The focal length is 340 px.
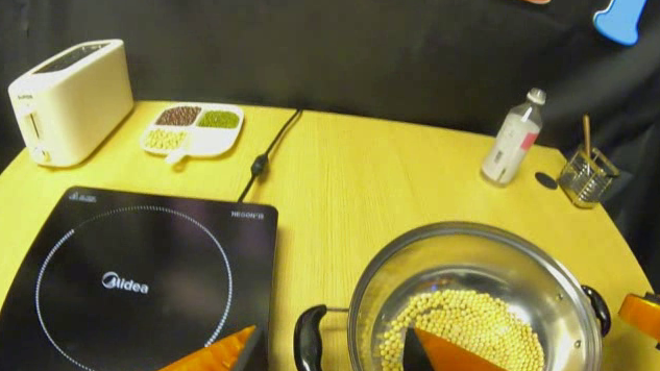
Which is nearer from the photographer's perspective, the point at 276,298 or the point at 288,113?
the point at 276,298

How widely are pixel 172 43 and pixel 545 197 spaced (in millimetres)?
738

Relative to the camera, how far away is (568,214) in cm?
47.6

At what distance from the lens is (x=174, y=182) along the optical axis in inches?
16.21

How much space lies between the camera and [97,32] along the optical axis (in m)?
0.466

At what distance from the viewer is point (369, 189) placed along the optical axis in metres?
0.458

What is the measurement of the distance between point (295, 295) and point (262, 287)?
0.187 feet

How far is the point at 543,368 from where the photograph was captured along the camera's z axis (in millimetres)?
237

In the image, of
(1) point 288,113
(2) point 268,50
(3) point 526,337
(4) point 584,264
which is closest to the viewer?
(3) point 526,337

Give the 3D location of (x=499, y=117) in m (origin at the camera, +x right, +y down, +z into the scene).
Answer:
(0.337, -0.157, 0.589)

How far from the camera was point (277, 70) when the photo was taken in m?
0.546

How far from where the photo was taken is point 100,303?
8.64 inches

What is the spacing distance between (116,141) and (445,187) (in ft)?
1.761

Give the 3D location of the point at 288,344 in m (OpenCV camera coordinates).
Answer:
(-0.039, 0.162, 0.268)

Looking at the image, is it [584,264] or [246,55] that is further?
[246,55]

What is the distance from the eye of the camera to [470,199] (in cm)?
47.2

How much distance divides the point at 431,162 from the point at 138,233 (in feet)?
1.460

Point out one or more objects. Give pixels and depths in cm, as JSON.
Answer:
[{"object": "black induction cooktop", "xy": [141, 293], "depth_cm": 23.8}, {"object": "white toaster", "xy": [72, 100], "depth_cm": 34.7}, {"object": "steel pot", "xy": [468, 314], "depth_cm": 29.6}, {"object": "small bottle", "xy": [513, 135], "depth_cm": 44.5}, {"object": "stick", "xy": [587, 138], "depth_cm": 47.3}]
